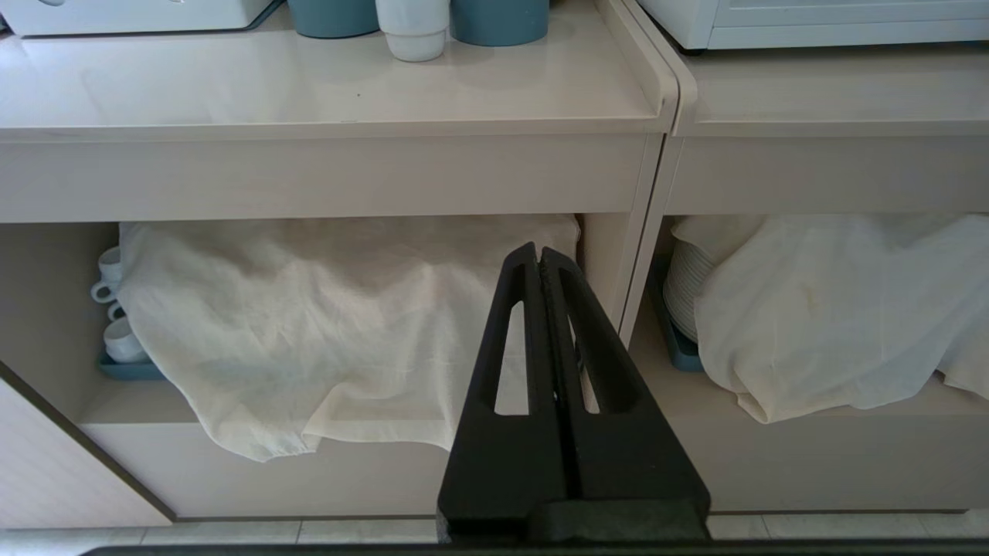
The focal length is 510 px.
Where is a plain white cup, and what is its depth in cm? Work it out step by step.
Position in the image: (125, 350)
Endpoints: (110, 323), (132, 363)
Apparent size = √((132 - 110)² + (363 - 323)²) = 46 px
Physical size ≈ 7.2 cm
Distance from the camera = focal length · physical size / apparent size = 510 · 7.2 / 46 = 79.8 cm
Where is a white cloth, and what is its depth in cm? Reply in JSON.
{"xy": [307, 319], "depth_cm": 74.2}
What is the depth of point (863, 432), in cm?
81.5
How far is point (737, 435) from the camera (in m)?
0.81
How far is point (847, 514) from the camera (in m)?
1.04
